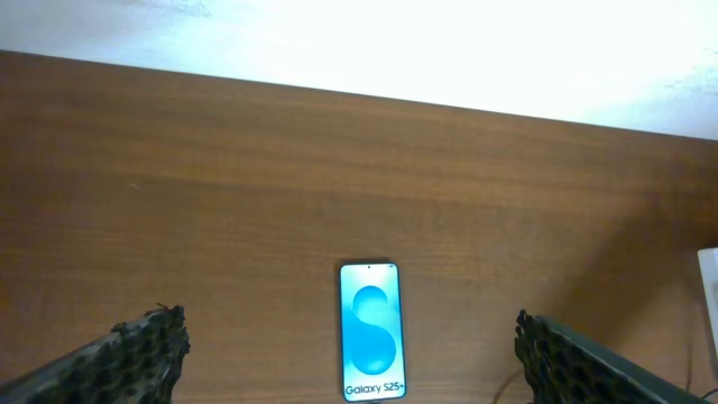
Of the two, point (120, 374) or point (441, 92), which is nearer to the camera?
point (120, 374)

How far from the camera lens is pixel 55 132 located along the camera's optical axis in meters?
0.445

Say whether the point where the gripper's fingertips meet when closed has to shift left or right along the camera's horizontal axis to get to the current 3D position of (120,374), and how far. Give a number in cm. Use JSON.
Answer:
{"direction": "left", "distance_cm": 4.6}

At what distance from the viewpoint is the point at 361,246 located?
1.555ft

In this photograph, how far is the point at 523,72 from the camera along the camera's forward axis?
0.465 m

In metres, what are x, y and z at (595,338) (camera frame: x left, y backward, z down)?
(-0.323, -0.495, 0.186)

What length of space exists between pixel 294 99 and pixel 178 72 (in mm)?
159

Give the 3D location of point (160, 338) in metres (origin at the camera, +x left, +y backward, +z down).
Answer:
(0.046, -0.084, 0.032)

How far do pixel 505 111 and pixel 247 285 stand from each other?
1.481 ft

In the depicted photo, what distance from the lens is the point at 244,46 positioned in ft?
1.439

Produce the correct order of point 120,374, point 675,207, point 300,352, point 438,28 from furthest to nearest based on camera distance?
point 675,207
point 300,352
point 438,28
point 120,374

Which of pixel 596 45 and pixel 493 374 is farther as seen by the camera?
pixel 493 374

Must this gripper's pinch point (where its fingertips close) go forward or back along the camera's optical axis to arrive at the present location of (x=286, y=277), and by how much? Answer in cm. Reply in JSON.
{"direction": "forward", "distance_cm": 35.3}

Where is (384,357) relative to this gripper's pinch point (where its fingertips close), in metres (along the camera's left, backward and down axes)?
(-0.030, -0.338, 0.151)

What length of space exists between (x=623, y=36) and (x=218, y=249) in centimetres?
52.4

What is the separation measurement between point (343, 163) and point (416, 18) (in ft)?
0.655

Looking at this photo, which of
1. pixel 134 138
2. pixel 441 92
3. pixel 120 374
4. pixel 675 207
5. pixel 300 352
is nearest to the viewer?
pixel 120 374

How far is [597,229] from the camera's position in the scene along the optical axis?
0.540 m

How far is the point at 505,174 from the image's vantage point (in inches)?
21.16

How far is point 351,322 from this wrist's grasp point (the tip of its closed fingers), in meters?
0.361

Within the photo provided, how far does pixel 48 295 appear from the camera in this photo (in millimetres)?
399

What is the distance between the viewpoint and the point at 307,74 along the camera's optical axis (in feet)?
1.608

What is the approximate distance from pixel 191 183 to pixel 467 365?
0.417 meters

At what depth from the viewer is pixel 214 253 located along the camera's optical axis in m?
0.441

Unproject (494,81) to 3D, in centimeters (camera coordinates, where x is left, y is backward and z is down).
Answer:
(-18.1, -48.9, -16.4)

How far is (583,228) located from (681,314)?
18.7 cm

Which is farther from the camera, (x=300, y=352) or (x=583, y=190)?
(x=583, y=190)
